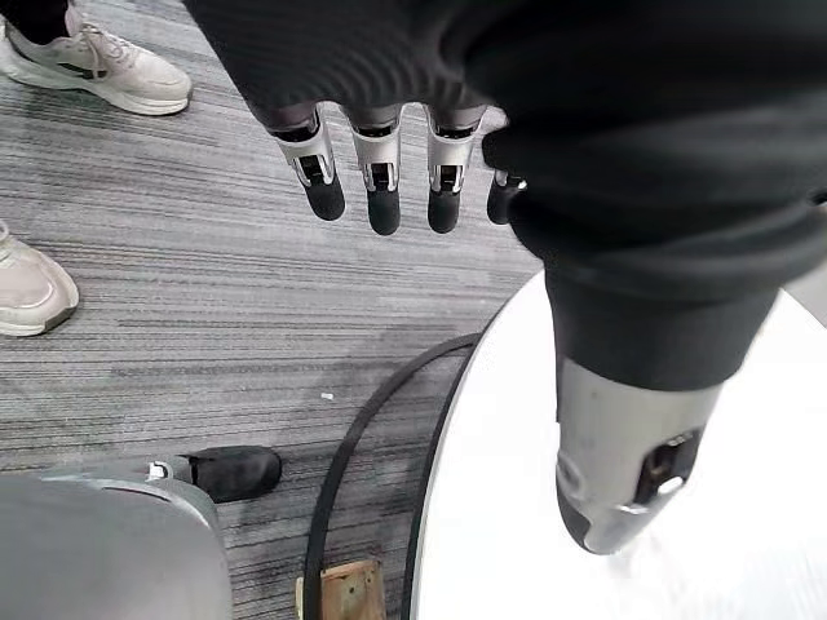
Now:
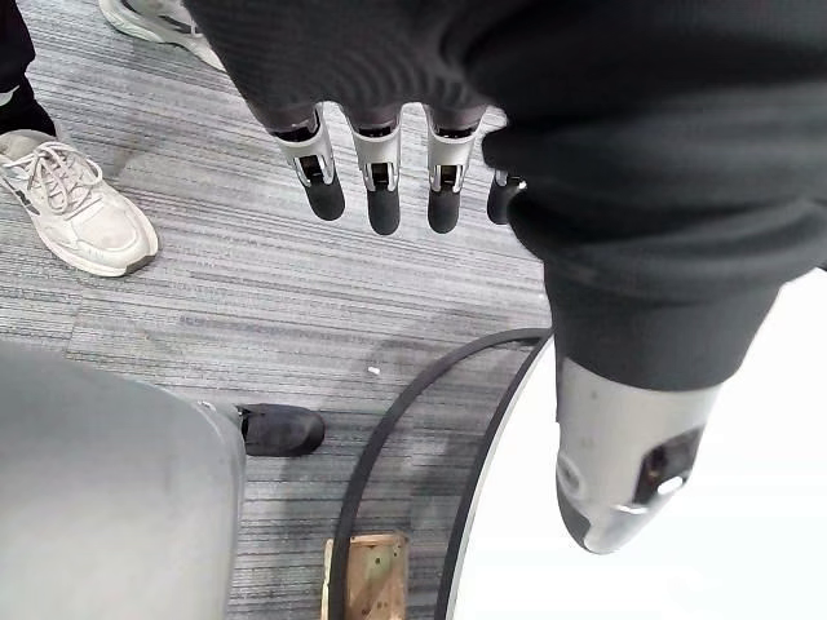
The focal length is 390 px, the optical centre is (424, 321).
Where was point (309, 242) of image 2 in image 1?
[245, 275]
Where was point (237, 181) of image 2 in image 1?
[160, 221]
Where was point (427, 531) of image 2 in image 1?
[399, 551]
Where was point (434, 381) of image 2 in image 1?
[390, 397]
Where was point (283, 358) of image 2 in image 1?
[229, 397]
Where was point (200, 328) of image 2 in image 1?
[135, 378]
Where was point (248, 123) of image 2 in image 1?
[166, 162]
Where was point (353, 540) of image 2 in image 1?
[324, 574]
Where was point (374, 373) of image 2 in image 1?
[327, 399]
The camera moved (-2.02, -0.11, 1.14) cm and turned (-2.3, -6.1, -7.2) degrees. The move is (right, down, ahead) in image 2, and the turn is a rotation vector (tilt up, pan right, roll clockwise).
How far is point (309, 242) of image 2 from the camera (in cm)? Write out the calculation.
Match in image 1: (245, 275)
Lens distortion: small
Corrected for the turn = (245, 275) rotated by (2.3, 6.1, 7.2) degrees = (300, 242)
Disparity in x = 300 - 309 = -9 px, too small to triangulate
Depth ≈ 67.4 cm
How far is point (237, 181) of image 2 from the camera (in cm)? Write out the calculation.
Match in image 1: (160, 221)
Lens distortion: small
Corrected for the turn = (160, 221) rotated by (2.3, 6.1, 7.2) degrees = (228, 182)
Disparity in x = 228 - 237 = -9 px, too small to triangulate
Depth ≈ 65.8 cm
